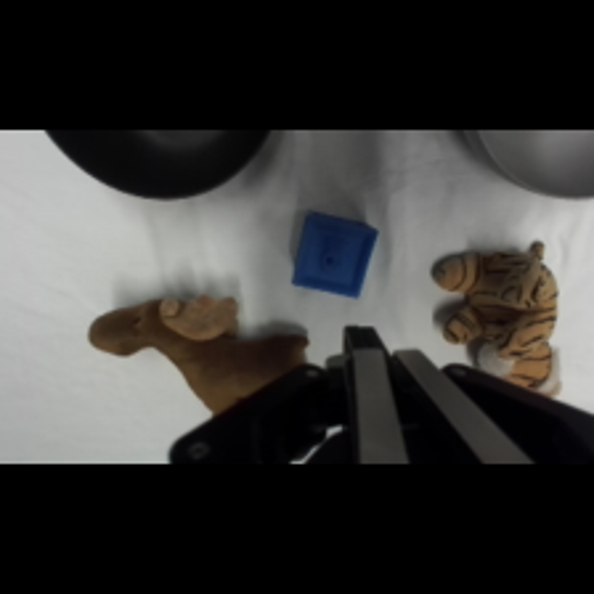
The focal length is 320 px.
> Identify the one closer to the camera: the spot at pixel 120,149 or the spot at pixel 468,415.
the spot at pixel 468,415
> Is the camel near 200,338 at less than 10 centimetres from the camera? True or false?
false
